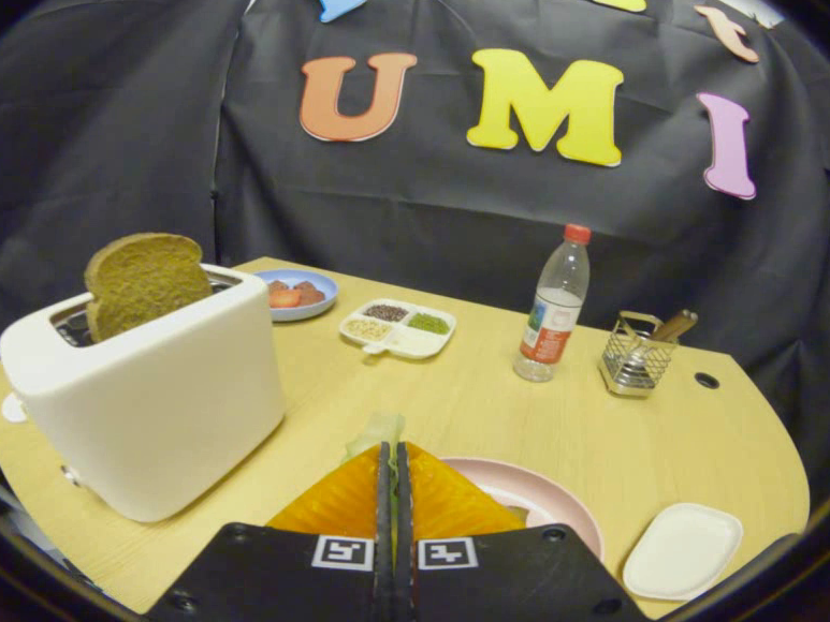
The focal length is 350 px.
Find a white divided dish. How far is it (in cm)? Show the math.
Pixel: (398, 327)
Opposite edges: (341, 321), (451, 336)
Span in the image = √((451 − 341)² + (336 − 321)²) = 111 px
Physical span ≈ 17.0 cm
Distance from the camera = focal length × physical span / span in the image = 350 × 17.0 / 111 = 53.6 cm
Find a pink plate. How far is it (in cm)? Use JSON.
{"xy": [543, 491], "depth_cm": 22.3}
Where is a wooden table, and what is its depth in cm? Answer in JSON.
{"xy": [484, 416], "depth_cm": 35.8}
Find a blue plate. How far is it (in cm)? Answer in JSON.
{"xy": [302, 313], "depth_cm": 53.0}
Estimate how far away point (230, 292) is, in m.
0.230
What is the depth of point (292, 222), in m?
0.892
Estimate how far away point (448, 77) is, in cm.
68.6
